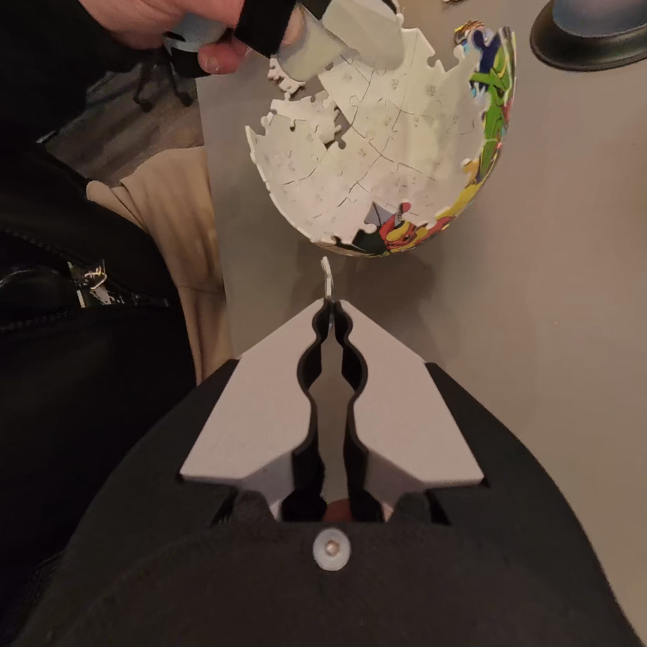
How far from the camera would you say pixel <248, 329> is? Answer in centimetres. 24.2
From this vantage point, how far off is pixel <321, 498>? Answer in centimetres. 17.8
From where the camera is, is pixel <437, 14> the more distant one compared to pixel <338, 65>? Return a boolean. true
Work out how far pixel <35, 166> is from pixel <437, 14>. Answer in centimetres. 33.9
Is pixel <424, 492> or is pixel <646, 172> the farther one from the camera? pixel <646, 172>
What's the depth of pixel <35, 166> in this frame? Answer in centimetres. 23.7
